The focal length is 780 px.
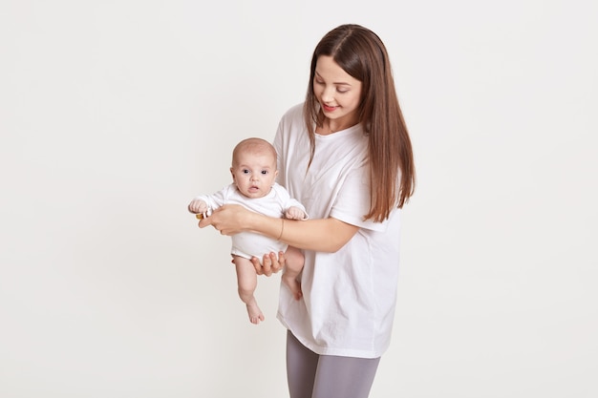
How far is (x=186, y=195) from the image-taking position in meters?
3.80

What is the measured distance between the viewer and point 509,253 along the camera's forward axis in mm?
4164

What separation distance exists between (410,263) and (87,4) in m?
2.08

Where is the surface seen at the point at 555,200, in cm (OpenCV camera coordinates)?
(136, 1, 412)

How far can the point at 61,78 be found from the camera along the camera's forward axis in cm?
375

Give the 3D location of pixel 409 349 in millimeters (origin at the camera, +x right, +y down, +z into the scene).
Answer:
(592, 809, 4164)

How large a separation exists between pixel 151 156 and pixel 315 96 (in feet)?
4.68

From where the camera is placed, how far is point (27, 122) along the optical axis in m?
3.80

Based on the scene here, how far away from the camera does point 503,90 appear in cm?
397

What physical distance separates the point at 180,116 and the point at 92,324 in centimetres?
117

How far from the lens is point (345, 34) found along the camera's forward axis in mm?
2381

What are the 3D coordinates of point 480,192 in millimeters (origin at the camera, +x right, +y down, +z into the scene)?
(945, -35, 4055)

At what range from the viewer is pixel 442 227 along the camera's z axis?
4.08m

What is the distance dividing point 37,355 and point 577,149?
3017mm

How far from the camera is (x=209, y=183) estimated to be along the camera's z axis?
12.4 ft

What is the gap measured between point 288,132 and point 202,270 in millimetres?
1360

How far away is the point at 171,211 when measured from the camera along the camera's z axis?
3818 mm

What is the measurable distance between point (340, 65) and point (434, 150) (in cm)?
171
